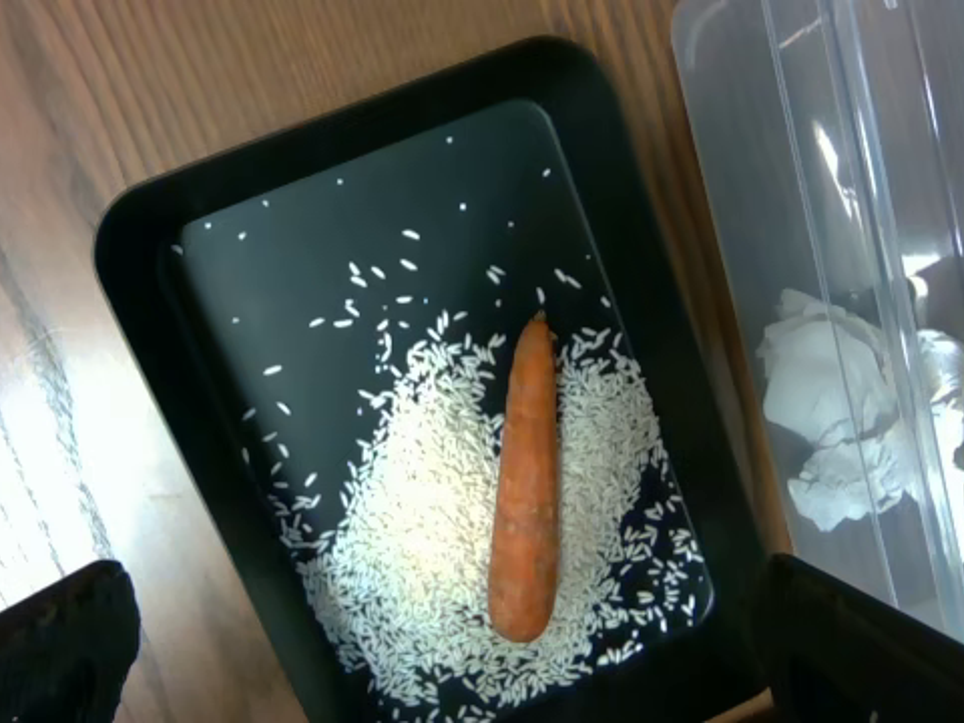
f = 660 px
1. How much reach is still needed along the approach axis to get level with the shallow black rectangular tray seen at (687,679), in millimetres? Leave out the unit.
127
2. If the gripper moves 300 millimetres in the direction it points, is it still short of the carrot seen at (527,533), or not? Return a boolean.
false
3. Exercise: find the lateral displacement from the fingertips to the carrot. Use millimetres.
36 to the right
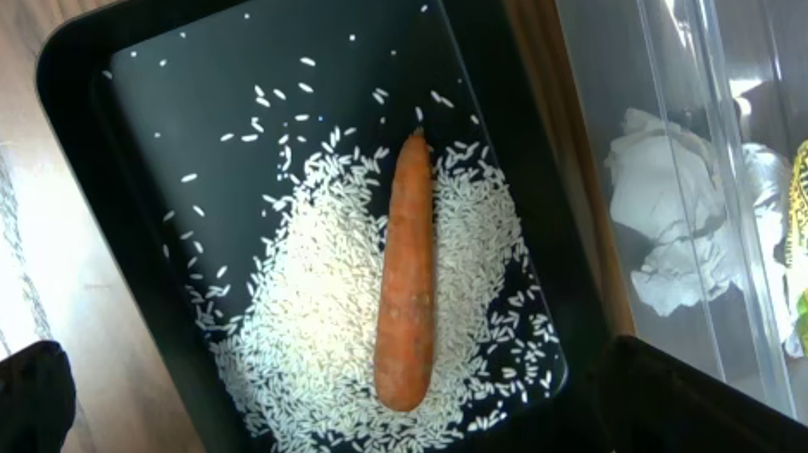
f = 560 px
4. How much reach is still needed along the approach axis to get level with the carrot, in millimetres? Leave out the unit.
133
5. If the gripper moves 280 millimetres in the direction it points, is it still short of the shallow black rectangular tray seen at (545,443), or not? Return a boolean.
false
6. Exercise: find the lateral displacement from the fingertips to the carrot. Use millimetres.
36 to the right
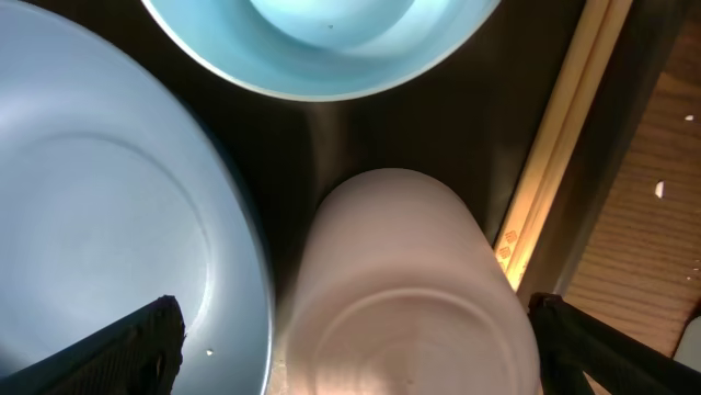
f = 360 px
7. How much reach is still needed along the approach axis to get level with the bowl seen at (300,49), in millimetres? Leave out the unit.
87
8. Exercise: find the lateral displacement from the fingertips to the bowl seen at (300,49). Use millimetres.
20 to the left
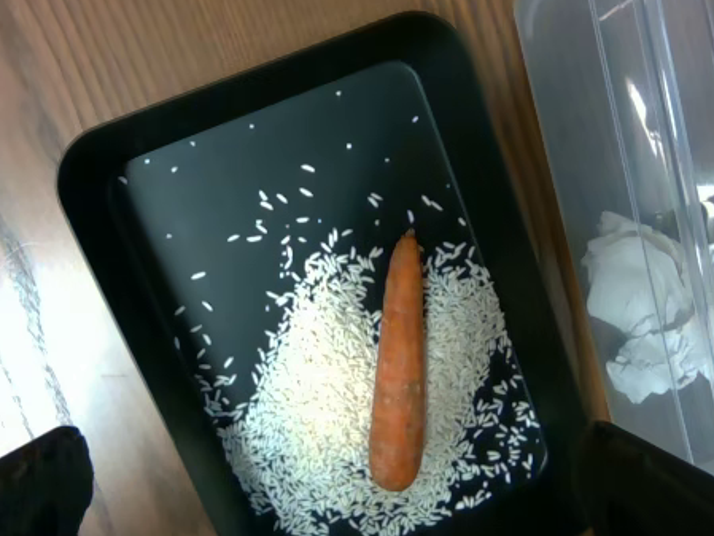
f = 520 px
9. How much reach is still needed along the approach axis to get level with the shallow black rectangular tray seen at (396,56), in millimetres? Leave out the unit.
208
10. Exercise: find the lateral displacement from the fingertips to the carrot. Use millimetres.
36 to the right
